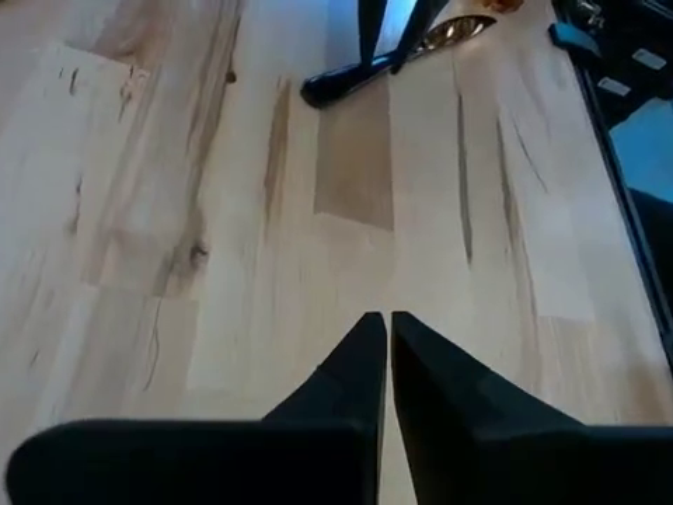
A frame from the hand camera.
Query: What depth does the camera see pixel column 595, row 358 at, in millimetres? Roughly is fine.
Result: 251
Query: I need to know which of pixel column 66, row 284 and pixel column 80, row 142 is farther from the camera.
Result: pixel column 80, row 142
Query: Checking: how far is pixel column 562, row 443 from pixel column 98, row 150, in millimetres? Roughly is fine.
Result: 202
